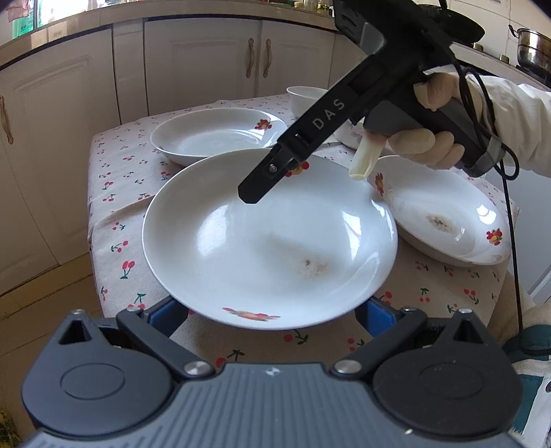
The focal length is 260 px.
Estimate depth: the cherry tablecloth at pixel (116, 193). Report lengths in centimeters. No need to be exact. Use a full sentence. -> Looking through the camera, the cherry tablecloth at pixel (116, 193) is about 25 cm away.
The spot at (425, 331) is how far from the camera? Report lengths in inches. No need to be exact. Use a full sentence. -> In this image, the depth of the spot at (425, 331) is roughly 3 in.
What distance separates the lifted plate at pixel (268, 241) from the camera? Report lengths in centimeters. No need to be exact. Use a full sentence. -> The range from the camera to the lifted plate at pixel (268, 241) is 19 cm.
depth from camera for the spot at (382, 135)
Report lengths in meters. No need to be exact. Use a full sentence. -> Along the camera's viewing axis, the spot at (382, 135) is 0.17 m out.
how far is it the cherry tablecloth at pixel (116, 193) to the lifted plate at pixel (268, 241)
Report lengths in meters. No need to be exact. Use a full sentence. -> The lifted plate at pixel (268, 241) lies at a distance from the cherry tablecloth at pixel (116, 193) of about 0.19 m.
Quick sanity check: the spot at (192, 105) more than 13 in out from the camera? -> Yes.
